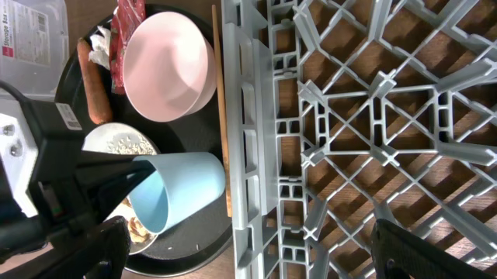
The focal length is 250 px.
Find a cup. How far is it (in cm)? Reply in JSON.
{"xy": [178, 197], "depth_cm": 22.9}
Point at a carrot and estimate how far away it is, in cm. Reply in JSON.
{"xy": [91, 85], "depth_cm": 35.7}
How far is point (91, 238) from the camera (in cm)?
7.4
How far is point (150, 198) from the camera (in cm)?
26.4
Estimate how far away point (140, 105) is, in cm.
30.1
